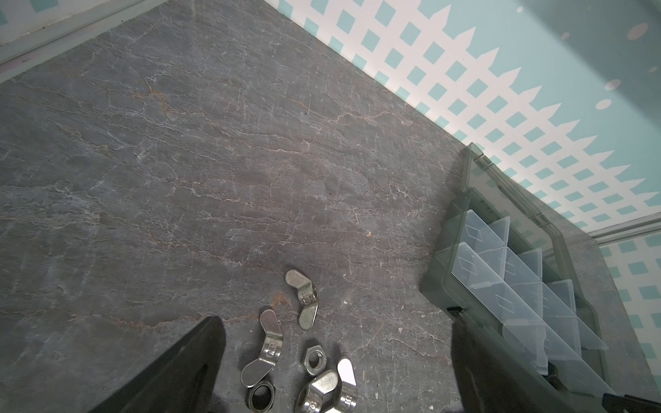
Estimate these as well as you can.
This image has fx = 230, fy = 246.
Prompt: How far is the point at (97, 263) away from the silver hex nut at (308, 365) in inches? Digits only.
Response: 7.6

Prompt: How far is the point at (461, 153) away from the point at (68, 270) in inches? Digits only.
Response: 24.4

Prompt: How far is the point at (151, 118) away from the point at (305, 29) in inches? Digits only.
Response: 15.0

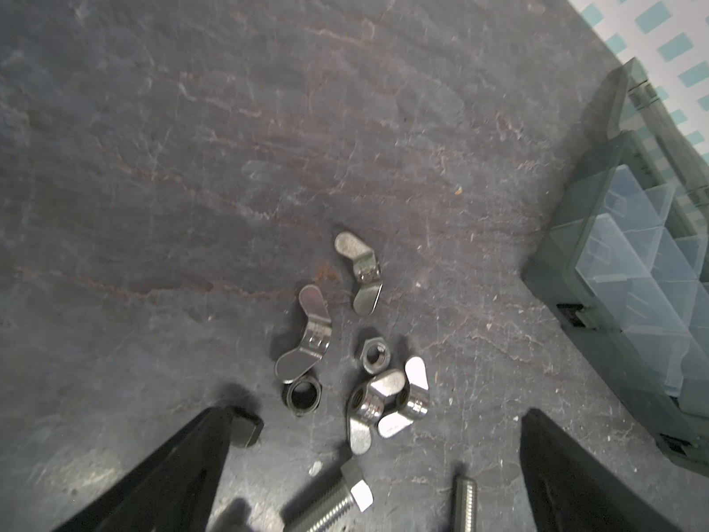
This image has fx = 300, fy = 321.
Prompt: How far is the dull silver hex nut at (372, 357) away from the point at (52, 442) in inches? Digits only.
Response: 6.4

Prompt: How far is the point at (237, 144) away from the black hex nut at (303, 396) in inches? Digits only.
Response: 6.0

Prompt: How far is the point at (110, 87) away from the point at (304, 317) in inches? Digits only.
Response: 6.5

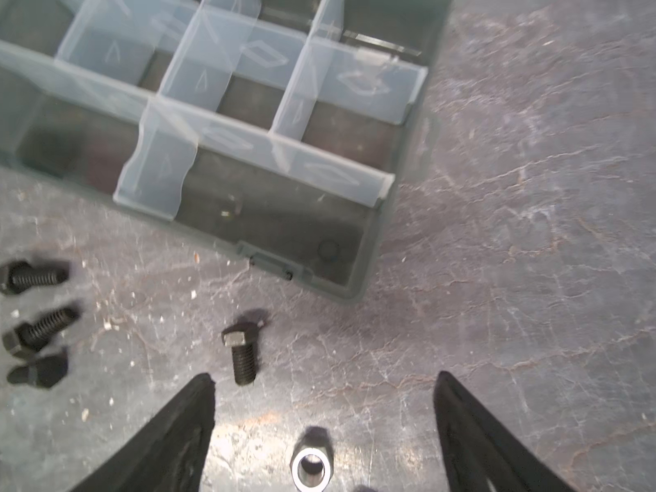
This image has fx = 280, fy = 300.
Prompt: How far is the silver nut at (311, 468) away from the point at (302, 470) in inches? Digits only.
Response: 0.2

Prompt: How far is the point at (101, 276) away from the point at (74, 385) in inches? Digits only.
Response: 2.8

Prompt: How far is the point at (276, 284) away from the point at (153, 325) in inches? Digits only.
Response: 3.6

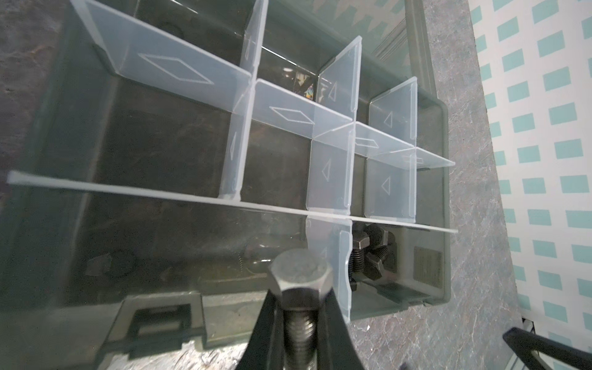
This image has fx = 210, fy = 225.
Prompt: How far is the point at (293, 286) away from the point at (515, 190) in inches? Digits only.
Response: 23.5

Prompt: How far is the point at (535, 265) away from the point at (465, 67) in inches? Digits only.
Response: 16.3

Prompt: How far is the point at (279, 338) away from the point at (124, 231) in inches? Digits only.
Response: 4.5

